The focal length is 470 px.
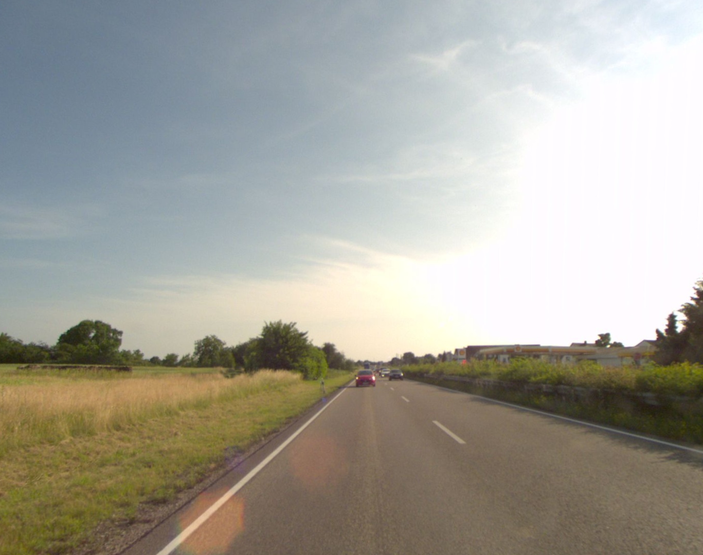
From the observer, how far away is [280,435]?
1191cm

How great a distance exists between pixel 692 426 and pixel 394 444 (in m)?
5.73

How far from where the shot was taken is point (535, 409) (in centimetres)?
1577

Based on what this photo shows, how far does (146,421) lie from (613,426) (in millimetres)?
12902

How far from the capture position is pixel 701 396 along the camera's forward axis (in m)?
8.79

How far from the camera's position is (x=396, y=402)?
21.3m

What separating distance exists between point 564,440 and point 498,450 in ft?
6.58

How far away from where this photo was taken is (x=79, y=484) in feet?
24.1

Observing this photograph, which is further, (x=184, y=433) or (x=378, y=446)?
(x=184, y=433)

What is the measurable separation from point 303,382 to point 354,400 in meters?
24.2

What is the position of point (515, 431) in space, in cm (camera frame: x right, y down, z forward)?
(401, 377, 1079)

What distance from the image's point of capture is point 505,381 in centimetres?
2127

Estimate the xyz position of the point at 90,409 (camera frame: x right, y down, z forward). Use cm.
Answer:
(-820, 418, 1439)

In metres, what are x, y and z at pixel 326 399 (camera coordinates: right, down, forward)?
(-1.43, 6.91, 25.60)

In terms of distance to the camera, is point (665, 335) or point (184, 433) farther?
point (665, 335)

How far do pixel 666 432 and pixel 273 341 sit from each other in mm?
47986

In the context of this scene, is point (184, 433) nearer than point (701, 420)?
No

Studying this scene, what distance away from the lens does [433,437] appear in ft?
33.9

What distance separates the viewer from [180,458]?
8.60 meters

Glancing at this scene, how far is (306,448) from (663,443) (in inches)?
287

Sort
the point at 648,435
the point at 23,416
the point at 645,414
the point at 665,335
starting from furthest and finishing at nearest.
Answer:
the point at 665,335
the point at 23,416
the point at 645,414
the point at 648,435

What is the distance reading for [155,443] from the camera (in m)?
11.7

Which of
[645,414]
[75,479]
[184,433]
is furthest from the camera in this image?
[184,433]
